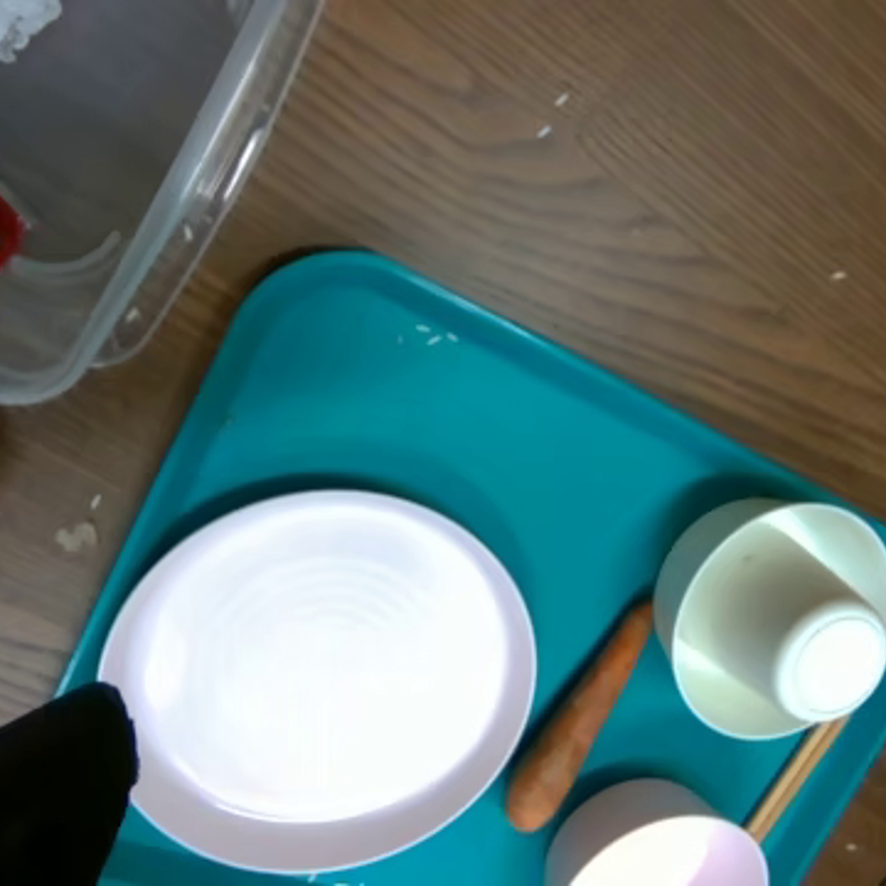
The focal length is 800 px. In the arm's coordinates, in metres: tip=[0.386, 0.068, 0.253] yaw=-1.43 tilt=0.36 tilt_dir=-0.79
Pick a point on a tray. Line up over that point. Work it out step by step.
Tray: at (380, 390)
Spot straight below the gripper: (338, 377)
Error right in the picture ≈ 0.017 m
Error up in the picture ≈ -0.005 m
Picture right, in the arm's axes = (cos(yaw), sin(yaw)) = (cos(-1.43), sin(-1.43)) = (0.140, -0.990)
Picture up, in the arm's axes = (-sin(yaw), cos(yaw)) = (0.990, 0.140)
Move = error right * picture right + error up * picture up = 0.017 * (0.140, -0.990) + (-0.005) * (0.990, 0.140) = (-0.003, -0.018) m
Goal = tip + move = (0.386, 0.068) + (-0.003, -0.018) = (0.383, 0.050) m
Distance to move = sqrt((-0.003)^2 + (-0.018)^2) = 0.018 m
Lined up before moving (within 0.02 m)? 0.018 < 0.02, so yes
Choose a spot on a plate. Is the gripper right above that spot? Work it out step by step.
Plate: at (321, 660)
Spot straight below the gripper: (338, 377)
Error right in the picture ≈ -0.013 m
Error up in the picture ≈ -0.127 m
Picture right, in the arm's axes = (cos(yaw), sin(yaw)) = (cos(-1.43), sin(-1.43)) = (0.140, -0.990)
Picture up, in the arm's axes = (-sin(yaw), cos(yaw)) = (0.990, 0.140)
Move = error right * picture right + error up * picture up = -0.013 * (0.140, -0.990) + (-0.127) * (0.990, 0.140) = (-0.128, -0.005) m
Goal = tip + move = (0.386, 0.068) + (-0.128, -0.005) = (0.258, 0.063) m
Distance to move = sqrt((-0.128)^2 + (-0.005)^2) = 0.128 m
Lined up (within 0.02 m)? 0.128 >= 0.02, so no
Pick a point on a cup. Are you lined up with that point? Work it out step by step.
Cup: at (774, 579)
Spot straight below the gripper: (338, 377)
Error right in the picture ≈ 0.179 m
Error up in the picture ≈ -0.085 m
Picture right, in the arm's axes = (cos(yaw), sin(yaw)) = (cos(-1.43), sin(-1.43)) = (0.140, -0.990)
Picture up, in the arm's axes = (-sin(yaw), cos(yaw)) = (0.990, 0.140)
Move = error right * picture right + error up * picture up = 0.179 * (0.140, -0.990) + (-0.085) * (0.990, 0.140) = (-0.059, -0.189) m
Goal = tip + move = (0.386, 0.068) + (-0.059, -0.189) = (0.327, -0.121) m
Distance to move = sqrt((-0.059)^2 + (-0.189)^2) = 0.198 m
Lined up (within 0.02 m)? 0.198 >= 0.02, so no
